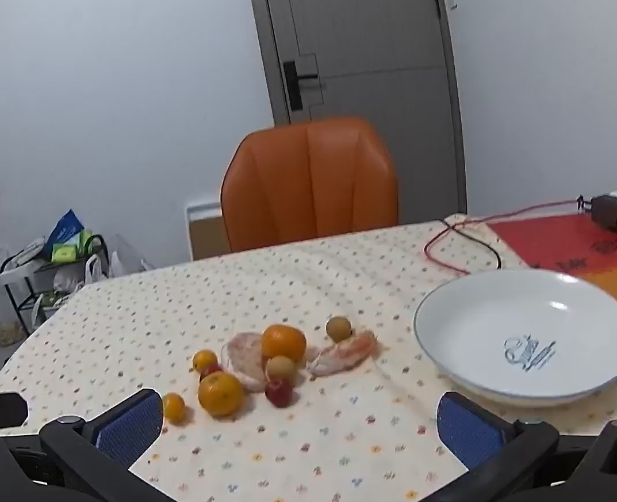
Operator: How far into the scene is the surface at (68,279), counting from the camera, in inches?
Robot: around 77.5 inches
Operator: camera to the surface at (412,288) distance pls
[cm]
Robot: around 51.2 centimeters
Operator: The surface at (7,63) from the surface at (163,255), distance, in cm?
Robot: around 145.1 centimeters
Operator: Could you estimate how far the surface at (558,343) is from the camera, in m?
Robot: around 0.349 meters
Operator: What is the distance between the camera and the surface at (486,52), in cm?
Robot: around 149.5 centimeters
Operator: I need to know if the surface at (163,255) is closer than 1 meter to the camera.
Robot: no
